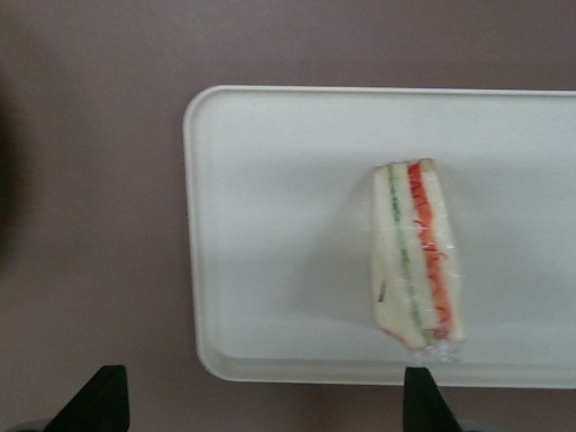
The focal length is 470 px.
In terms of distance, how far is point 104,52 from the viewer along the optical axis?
0.37 m

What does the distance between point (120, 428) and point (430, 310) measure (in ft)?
0.74

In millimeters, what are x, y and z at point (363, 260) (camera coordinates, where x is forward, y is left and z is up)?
(406, -66, -39)

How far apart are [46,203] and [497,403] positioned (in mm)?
451

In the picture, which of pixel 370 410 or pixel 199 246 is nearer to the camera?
pixel 199 246

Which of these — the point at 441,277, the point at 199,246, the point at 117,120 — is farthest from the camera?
the point at 199,246

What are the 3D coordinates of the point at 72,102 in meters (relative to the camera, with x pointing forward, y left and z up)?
(0.384, 0.174, 0.092)

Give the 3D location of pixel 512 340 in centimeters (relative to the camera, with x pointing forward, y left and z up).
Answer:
(41.8, -20.5, -11.4)

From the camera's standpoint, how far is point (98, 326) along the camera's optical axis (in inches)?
17.39

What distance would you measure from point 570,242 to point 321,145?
0.747 ft

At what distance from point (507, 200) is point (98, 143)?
1.120ft

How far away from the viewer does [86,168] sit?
1.308 ft

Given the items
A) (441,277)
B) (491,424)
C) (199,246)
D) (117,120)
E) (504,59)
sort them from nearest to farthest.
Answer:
(441,277), (504,59), (117,120), (199,246), (491,424)

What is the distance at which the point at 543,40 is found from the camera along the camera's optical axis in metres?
0.35

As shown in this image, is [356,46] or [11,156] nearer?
[356,46]

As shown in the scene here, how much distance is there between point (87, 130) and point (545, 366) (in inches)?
17.90

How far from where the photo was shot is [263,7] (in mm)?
355

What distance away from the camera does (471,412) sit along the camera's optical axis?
442mm

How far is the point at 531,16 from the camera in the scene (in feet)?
1.12

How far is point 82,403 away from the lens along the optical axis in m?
0.12

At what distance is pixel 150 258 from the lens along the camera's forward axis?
41.9cm

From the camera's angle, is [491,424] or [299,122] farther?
[491,424]

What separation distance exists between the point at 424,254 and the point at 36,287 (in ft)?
1.13
